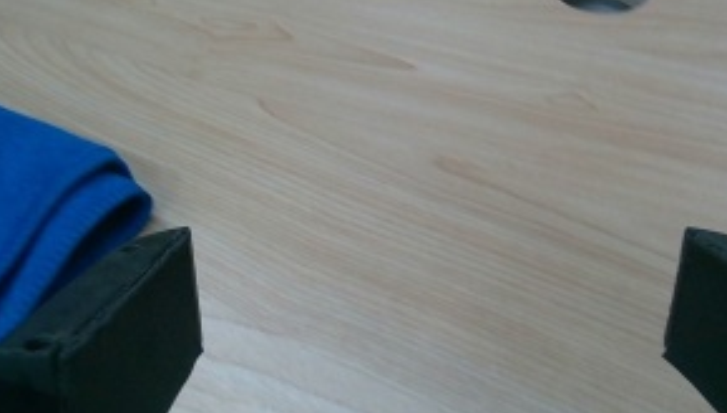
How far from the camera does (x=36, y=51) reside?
1.015 feet

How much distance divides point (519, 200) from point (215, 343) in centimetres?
11.9

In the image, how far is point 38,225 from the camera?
189 mm

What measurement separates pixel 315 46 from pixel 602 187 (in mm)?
159

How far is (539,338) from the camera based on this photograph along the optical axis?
0.167 m

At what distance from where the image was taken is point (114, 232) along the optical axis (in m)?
0.207

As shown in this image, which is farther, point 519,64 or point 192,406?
point 519,64

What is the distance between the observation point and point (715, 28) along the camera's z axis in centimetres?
26.0

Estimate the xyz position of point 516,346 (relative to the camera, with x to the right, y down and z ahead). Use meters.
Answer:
(0.047, 0.043, 0.166)

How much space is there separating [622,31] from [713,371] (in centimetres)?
22.7

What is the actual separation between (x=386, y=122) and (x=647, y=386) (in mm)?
144

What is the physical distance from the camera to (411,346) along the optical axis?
170mm

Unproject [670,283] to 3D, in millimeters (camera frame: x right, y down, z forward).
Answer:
(101, 25, 174)

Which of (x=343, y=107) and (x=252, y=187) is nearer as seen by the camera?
(x=252, y=187)

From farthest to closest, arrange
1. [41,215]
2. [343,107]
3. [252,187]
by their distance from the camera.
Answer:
[343,107] > [252,187] > [41,215]

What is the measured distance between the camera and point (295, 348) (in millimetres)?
174

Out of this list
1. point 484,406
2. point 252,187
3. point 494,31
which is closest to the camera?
point 484,406

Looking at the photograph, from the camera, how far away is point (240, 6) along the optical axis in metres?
0.319

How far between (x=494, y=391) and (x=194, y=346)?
9.7cm

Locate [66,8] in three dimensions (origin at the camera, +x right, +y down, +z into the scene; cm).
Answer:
(-17.9, -12.0, 33.9)

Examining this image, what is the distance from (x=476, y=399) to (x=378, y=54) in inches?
7.02

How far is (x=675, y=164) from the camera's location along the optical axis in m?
0.206

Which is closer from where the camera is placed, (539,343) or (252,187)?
(539,343)
